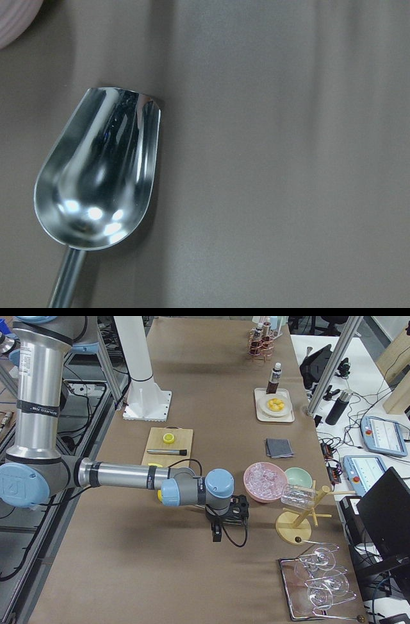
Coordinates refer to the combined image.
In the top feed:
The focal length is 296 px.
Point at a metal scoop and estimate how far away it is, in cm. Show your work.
Location: (95, 179)
Edge pixels: (40, 170), (139, 223)
Apparent span = √((139 − 40)² + (223 − 170)²) = 112 px
Actual span ≈ 9.6 cm
Distance from the camera = focal length × actual span ÷ apparent span = 296 × 9.6 ÷ 112 = 25.4 cm
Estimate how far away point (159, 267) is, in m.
0.292
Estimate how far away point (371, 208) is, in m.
0.294
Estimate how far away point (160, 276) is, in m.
0.292
